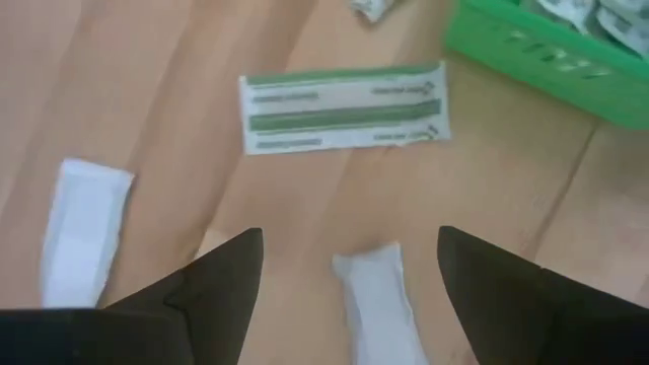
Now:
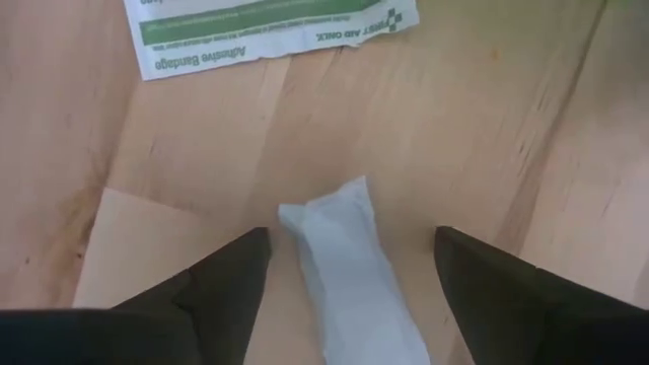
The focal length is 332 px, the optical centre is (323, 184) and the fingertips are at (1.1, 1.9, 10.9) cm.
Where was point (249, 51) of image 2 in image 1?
[324, 142]
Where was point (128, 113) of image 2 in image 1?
[232, 176]
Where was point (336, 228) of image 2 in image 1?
[375, 280]
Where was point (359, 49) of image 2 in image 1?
[404, 148]
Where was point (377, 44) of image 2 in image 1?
[417, 146]
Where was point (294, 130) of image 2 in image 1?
[350, 199]
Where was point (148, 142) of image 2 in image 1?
[243, 197]
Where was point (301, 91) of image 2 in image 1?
[358, 173]
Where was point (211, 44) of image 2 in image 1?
[298, 134]
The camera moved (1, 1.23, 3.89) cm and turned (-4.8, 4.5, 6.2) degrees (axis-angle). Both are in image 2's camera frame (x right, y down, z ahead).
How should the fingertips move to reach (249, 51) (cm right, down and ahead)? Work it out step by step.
Same point in image 1: (324, 142)
Lens distortion: small
Without the rotation = (324, 142) rotated by (4.8, -4.5, -6.2) degrees = (292, 115)
Disparity in y = 115 - 51 = 64 px
Pixels from centre = 115 - 184 = -69 px
Depth = (focal length · move down - pixels from centre · move ahead) / disparity = (332 · 1.23 - (-69) · 3.89) / 64 = (408.36 - (-268.41)) / 64 = 676.77 / 64 = 10.6 cm
Right of the camera = (x - centre x) · depth / focal length = (249 - 323) · 10.6 / 332 = -2.4 cm
Down from the camera = (y - centre y) · depth / focal length = (51 - 184) · 10.6 / 332 = -4.2 cm
From the fingertips = (right, down, depth) - fingertips = (-2.4, -4.2, 10.6) - (1.1, 1.9, 10.9) = (-3.5, -6.1, -0.3) cm
Is that point where the fingertips would close? no
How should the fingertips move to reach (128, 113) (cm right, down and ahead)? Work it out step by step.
Same point in image 1: (232, 176)
Lens distortion: small
Without the rotation = (232, 176) rotated by (4.8, -4.5, -6.2) degrees = (201, 159)
Disparity in x = 201 - 128 = 73 px
Pixels from centre = 201 - 323 = -122 px
Depth = (focal length · move right - pixels from centre · move ahead) / disparity = (332 · 1 - (-122) · 3.89) / 73 = (332 - (-474.58)) / 73 = 806.58 / 73 = 11.0 cm
Right of the camera = (x - centre x) · depth / focal length = (128 - 323) · 11.0 / 332 = -6.5 cm
Down from the camera = (y - centre y) · depth / focal length = (113 - 184) · 11.0 / 332 = -2.4 cm
From the fingertips = (right, down, depth) - fingertips = (-6.5, -2.4, 11.0) - (1.1, 1.9, 10.9) = (-7.6, -4.3, 0.1) cm
Is that point where the fingertips would close? no
